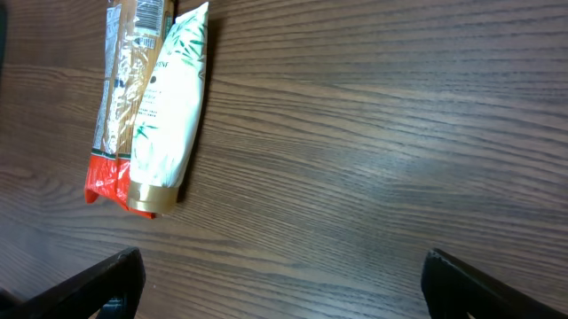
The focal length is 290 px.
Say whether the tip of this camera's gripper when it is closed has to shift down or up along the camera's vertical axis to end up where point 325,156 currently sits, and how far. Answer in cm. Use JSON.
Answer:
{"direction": "up", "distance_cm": 3.6}

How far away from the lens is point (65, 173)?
0.401 meters

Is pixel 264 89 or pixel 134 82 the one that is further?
pixel 134 82

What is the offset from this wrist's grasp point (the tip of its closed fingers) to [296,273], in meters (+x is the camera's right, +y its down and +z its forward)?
(0.014, 0.070, 0.166)

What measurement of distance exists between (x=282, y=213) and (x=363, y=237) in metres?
0.075

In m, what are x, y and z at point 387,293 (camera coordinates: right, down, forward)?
(0.086, 0.110, 0.230)

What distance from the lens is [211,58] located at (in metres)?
0.308

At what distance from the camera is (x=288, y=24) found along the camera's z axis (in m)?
0.274

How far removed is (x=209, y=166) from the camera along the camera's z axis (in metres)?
0.303

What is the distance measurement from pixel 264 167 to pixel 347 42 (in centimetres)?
13.5

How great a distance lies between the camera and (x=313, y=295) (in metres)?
0.254

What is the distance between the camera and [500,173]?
0.670 feet

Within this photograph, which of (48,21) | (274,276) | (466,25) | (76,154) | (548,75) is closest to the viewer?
(548,75)

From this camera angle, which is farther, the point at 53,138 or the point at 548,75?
the point at 53,138

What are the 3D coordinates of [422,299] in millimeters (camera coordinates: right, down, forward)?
(109, 109, 220)

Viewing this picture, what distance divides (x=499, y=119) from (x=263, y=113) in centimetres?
19.1

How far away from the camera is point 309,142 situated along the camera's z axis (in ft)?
0.857

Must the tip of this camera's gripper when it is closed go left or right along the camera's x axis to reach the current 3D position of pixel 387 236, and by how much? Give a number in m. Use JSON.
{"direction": "right", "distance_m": 0.086}

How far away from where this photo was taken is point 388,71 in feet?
0.777

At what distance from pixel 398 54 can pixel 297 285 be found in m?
0.218

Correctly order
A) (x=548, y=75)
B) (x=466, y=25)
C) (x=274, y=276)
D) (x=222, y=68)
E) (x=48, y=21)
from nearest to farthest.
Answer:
(x=548, y=75) < (x=466, y=25) < (x=274, y=276) < (x=222, y=68) < (x=48, y=21)

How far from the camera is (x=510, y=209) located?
20.1 centimetres

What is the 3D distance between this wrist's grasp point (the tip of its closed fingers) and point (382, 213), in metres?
0.162

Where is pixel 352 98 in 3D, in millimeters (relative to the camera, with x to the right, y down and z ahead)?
(62, -51, 247)

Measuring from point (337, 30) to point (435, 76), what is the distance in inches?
3.61

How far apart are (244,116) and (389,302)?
20.9 cm

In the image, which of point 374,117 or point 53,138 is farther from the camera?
point 53,138
